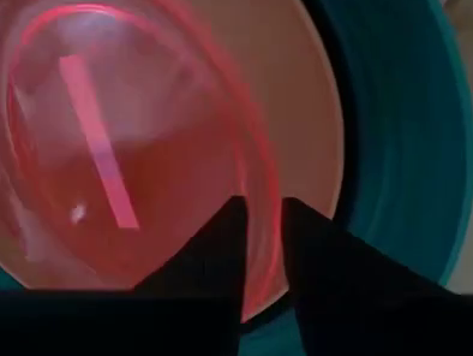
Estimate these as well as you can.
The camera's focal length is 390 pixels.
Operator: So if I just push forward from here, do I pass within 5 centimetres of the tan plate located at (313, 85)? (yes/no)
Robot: Yes.
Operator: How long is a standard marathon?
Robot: A standard marathon is about 42.2 kilometres long.
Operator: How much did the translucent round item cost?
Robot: Can't tell from a photo.
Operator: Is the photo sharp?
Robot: No, it is rather dim and blurry.
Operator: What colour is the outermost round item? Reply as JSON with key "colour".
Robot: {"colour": "teal"}
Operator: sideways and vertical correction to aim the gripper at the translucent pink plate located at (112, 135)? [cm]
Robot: 6.0 centimetres left and 0.6 centimetres up.
